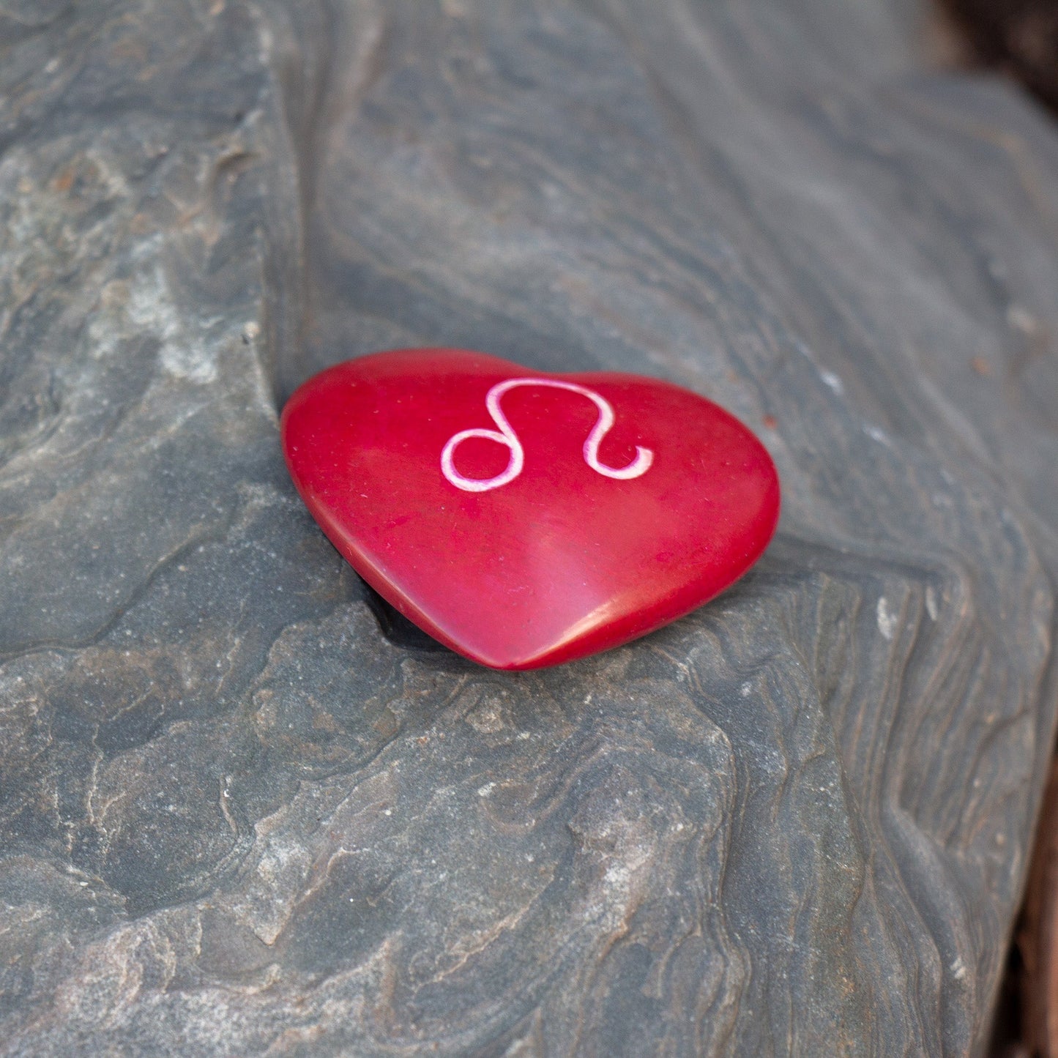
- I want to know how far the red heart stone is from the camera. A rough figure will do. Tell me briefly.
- It's about 14cm away.
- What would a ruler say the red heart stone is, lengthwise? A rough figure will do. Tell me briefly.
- I make the red heart stone about 4cm.
